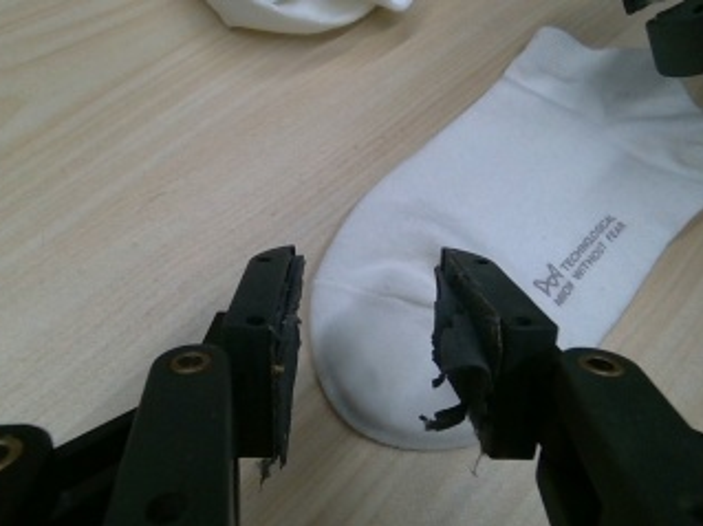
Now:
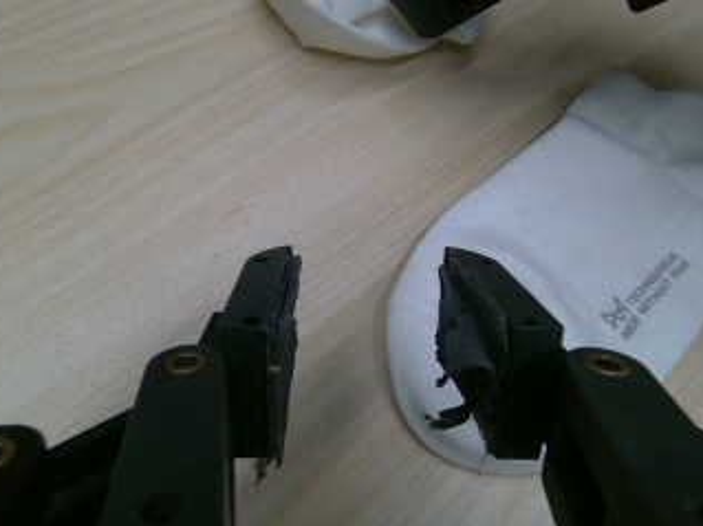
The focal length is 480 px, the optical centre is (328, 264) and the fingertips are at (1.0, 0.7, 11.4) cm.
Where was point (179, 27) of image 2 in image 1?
[96, 10]
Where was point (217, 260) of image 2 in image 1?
[136, 250]
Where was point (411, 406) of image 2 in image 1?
[337, 389]
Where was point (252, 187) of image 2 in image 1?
[173, 173]
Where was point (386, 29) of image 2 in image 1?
[315, 4]
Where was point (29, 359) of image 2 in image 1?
out of view
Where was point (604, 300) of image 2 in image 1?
[538, 267]
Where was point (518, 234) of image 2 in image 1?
[450, 205]
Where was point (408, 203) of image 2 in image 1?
[337, 179]
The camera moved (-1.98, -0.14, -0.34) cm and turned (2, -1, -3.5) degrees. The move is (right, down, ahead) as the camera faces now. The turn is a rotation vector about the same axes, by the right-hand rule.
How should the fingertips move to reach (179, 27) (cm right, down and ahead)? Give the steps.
Match in image 1: (96, 10)
Lens distortion: small
With the camera's turn undone = (96, 10) rotated by (-2, 1, 3.5) degrees = (125, 20)
Shift in x = 125 - 179 = -54 px
Pixels from centre = 125 - 328 = -203 px
Depth = (focal length * move right - pixels from centre * move ahead) / shift = (480 * (-1.98) - (-203) * (-0.34)) / (-54) = (-950.4 - 69.02) / (-54) = -1019.42 / (-54) = 18.9 cm
Right of the camera = (x - centre x) * depth / focal length = (179 - 328) * 18.9 / 480 = -5.9 cm
Down from the camera = (y - centre y) * depth / focal length = (27 - 264) * 18.9 / 480 = -9.3 cm
Offset = (right, down, depth) - fingertips = (-5.9, -9.3, 18.9) - (1.0, 0.7, 11.4) = (-6.9, -10.0, 7.5) cm
Between the fingers? no
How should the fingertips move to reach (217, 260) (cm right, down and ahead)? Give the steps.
Match in image 1: (136, 250)
Lens distortion: small
With the camera's turn undone = (136, 250) rotated by (-2, 1, 3.5) degrees = (146, 255)
Shift in x = 146 - 217 = -71 px
Pixels from centre = 146 - 328 = -182 px
Depth = (focal length * move right - pixels from centre * move ahead) / shift = (480 * (-1.98) - (-182) * (-0.34)) / (-71) = (-950.4 - 61.88) / (-71) = -1012.28 / (-71) = 14.3 cm
Right of the camera = (x - centre x) * depth / focal length = (217 - 328) * 14.3 / 480 = -3.3 cm
Down from the camera = (y - centre y) * depth / focal length = (260 - 264) * 14.3 / 480 = -0.1 cm
Offset = (right, down, depth) - fingertips = (-3.3, -0.1, 14.3) - (1.0, 0.7, 11.4) = (-4.3, -0.8, 2.9) cm
Between the fingers? no
